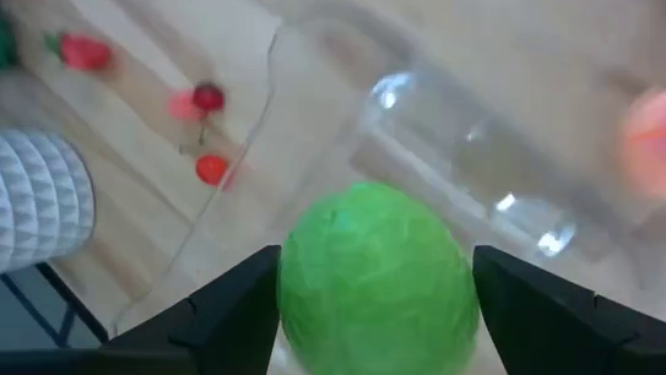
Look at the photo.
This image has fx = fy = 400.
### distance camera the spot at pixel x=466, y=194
241 millimeters.

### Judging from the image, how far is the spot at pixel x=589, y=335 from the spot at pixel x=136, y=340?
72 millimeters.

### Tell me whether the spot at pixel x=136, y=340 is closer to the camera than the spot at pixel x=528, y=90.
Yes.

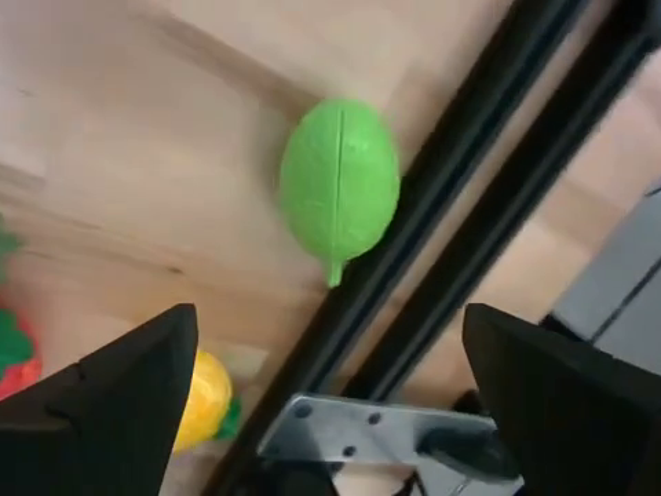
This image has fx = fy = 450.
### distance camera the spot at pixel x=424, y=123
219 millimeters.

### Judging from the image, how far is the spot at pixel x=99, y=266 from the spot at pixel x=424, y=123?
163 millimeters.

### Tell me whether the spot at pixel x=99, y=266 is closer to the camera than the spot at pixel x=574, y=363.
No.

